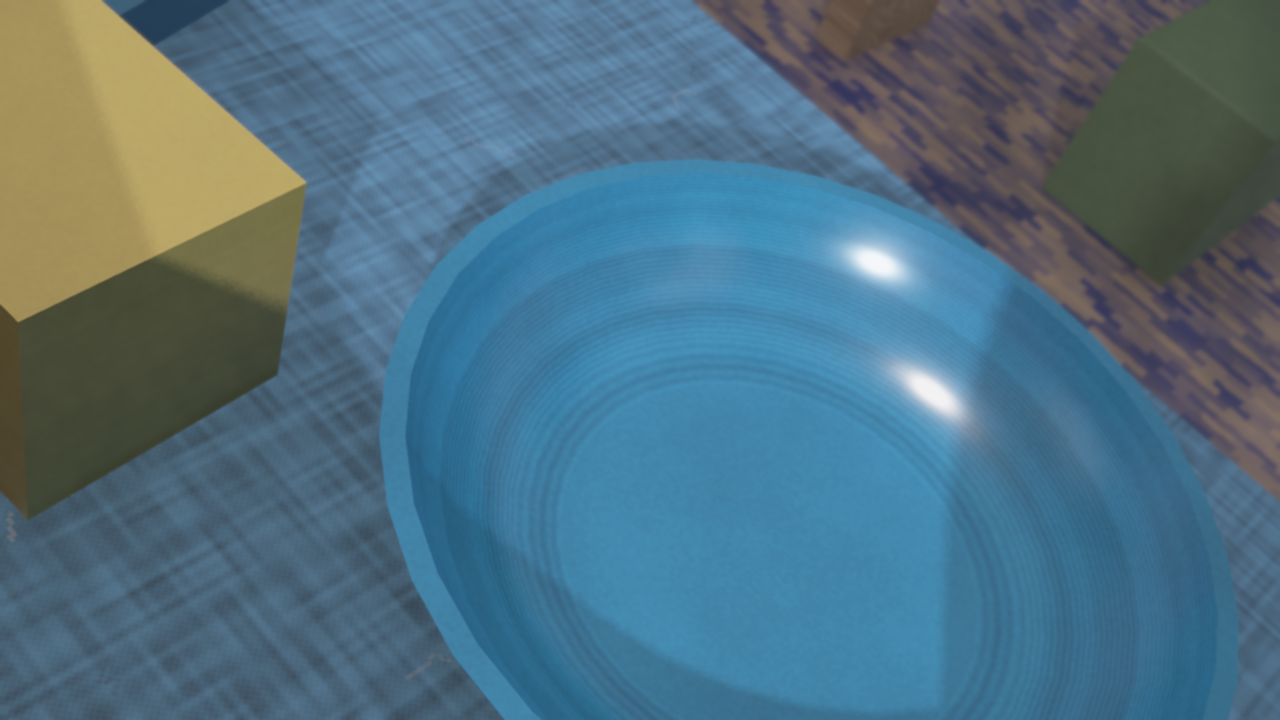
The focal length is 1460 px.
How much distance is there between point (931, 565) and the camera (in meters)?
0.206

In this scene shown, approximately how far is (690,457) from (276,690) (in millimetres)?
66

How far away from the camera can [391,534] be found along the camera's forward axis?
0.189 meters

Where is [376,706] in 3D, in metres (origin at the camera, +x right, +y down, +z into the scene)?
(-0.031, 0.041, 0.173)

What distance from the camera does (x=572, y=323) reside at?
0.208 metres

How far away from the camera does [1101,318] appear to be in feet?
5.788

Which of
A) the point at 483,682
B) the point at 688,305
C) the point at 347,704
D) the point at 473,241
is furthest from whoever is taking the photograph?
the point at 688,305

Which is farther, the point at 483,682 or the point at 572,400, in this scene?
the point at 572,400

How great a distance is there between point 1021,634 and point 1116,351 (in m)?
1.616

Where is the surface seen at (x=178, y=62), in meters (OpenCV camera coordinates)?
(-0.074, -0.048, 0.236)

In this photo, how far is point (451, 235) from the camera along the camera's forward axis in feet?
0.746

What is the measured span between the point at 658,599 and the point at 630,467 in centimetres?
2.1

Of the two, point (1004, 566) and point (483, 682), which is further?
point (1004, 566)

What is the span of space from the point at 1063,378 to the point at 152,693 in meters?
0.133

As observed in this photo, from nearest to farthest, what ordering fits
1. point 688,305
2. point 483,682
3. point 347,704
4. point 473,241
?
point 483,682 → point 347,704 → point 473,241 → point 688,305

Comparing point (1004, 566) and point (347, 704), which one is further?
point (1004, 566)

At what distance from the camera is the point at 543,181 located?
241 mm

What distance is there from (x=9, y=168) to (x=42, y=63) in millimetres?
19

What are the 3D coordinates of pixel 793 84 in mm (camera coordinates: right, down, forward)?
(200, -359, 1901)

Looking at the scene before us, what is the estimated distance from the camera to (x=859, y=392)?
0.222 meters

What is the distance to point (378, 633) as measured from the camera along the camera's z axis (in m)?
0.179

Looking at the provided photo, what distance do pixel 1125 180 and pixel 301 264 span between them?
5.699 feet

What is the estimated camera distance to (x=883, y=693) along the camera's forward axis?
18.9 cm
